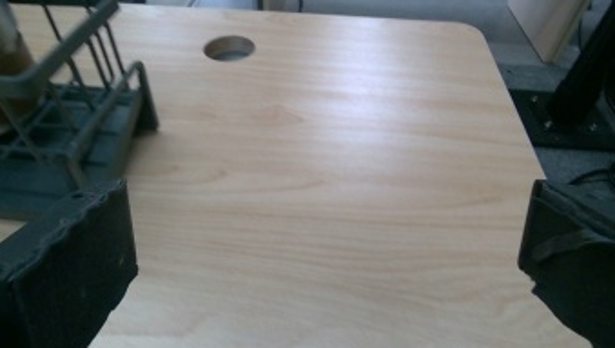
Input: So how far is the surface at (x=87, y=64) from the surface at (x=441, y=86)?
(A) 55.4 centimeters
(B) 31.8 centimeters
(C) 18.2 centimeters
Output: B
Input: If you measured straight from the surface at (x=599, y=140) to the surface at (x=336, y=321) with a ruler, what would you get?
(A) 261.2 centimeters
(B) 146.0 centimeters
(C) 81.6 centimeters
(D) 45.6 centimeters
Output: B
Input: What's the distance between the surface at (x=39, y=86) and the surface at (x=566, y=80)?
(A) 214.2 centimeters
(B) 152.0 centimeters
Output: B
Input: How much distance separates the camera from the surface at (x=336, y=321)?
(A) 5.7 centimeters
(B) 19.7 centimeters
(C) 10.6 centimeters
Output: B
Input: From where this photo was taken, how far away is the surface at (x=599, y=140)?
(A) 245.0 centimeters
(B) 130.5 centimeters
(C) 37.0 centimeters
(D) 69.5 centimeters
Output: B
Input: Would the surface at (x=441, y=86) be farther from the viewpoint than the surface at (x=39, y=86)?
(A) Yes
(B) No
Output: A
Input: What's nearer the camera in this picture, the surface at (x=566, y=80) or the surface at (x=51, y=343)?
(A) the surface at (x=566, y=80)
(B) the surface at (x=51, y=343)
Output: B
